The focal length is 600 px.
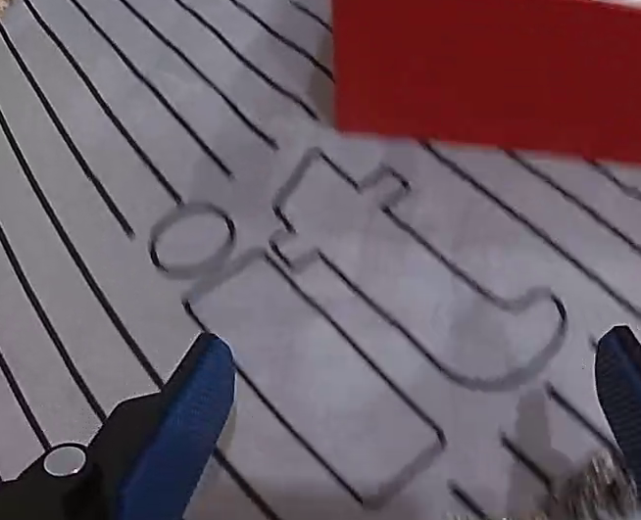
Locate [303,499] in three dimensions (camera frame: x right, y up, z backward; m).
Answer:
(-0.006, -0.059, -0.140)

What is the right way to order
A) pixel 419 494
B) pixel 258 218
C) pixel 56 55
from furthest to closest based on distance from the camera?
1. pixel 56 55
2. pixel 258 218
3. pixel 419 494

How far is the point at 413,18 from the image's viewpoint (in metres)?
0.155

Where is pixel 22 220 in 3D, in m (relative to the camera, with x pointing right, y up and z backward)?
(-0.102, 0.010, -0.188)

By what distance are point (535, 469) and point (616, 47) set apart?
117 mm

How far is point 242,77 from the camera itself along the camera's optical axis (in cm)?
22.0

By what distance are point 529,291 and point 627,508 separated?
0.224ft

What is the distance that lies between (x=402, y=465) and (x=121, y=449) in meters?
0.080

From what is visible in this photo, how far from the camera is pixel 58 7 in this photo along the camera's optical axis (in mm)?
253

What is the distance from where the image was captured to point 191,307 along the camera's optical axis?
169 mm

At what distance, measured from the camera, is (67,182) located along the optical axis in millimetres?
195

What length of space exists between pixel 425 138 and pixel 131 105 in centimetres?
11.0

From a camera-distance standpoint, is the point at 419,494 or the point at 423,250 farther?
the point at 423,250

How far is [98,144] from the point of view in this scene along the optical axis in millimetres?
204

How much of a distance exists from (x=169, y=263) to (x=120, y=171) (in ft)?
0.141

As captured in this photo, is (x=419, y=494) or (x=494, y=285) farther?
(x=494, y=285)

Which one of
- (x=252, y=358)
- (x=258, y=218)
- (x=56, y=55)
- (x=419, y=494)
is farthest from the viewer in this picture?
(x=56, y=55)

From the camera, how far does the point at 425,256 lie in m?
0.174

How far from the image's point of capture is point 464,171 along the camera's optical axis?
0.190 metres

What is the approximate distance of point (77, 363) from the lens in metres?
0.161

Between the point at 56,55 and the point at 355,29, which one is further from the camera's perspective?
the point at 56,55

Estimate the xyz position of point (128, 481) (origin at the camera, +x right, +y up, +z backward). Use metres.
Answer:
(-0.027, -0.031, -0.078)
